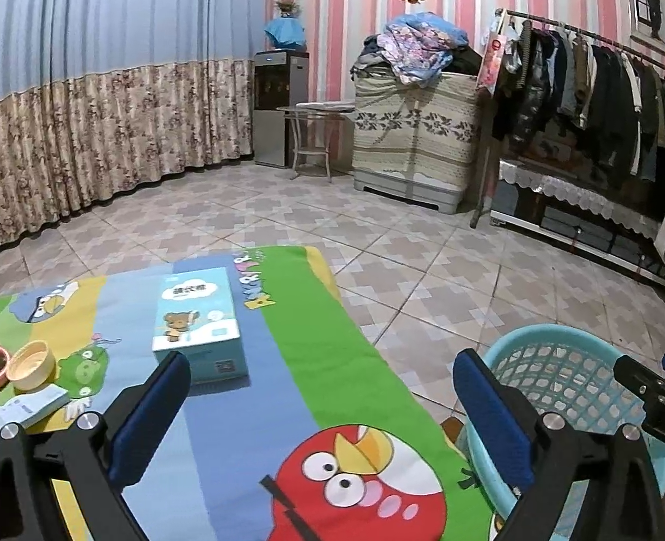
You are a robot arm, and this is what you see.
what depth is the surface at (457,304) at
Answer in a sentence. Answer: Measured from the camera, the surface at (457,304) is 116.7 centimeters away.
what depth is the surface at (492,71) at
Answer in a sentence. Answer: Measured from the camera, the surface at (492,71) is 135.6 centimeters away.
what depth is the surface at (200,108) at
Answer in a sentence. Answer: Measured from the camera, the surface at (200,108) is 226.8 centimeters away.
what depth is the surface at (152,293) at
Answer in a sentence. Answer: Measured from the camera, the surface at (152,293) is 33.9 centimeters away.
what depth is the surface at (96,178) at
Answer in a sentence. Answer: Measured from the camera, the surface at (96,178) is 178.7 centimeters away.
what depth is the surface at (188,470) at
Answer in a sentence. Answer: Measured from the camera, the surface at (188,470) is 17.7 centimeters away.
